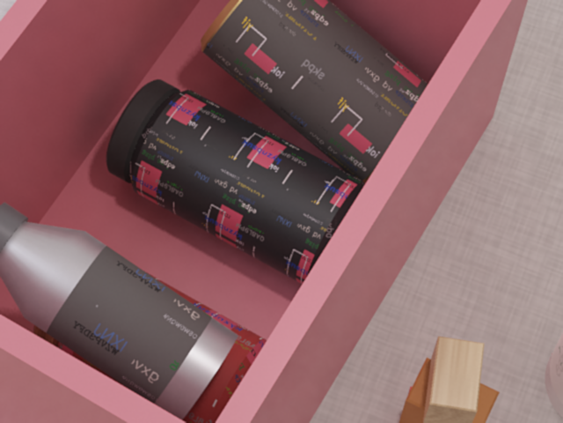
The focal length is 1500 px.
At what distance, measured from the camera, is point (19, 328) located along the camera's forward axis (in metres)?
0.64

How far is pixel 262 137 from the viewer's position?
800mm

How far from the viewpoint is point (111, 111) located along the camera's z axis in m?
0.86

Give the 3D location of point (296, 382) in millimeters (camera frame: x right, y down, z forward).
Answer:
(7, 77, 682)

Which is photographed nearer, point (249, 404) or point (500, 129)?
point (249, 404)

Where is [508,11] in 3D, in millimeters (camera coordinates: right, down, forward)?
(109, -95, 719)

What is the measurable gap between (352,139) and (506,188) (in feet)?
0.36

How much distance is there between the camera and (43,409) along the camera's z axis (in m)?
0.69

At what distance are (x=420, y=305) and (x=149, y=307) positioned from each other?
0.19 metres

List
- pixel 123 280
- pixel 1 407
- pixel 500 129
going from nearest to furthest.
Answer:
pixel 123 280, pixel 1 407, pixel 500 129

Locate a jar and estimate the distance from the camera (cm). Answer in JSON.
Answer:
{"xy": [230, 177], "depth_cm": 78.6}

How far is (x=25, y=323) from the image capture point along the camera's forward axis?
0.81 metres

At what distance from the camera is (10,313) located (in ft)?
2.68

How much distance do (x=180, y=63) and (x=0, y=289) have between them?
0.17 metres

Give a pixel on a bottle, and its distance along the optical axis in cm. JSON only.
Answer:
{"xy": [111, 312], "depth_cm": 68.7}

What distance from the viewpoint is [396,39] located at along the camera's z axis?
2.750 feet

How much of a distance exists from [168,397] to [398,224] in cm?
14.1

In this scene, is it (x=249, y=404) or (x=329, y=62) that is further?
(x=329, y=62)

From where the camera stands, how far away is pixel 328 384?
79.2 cm
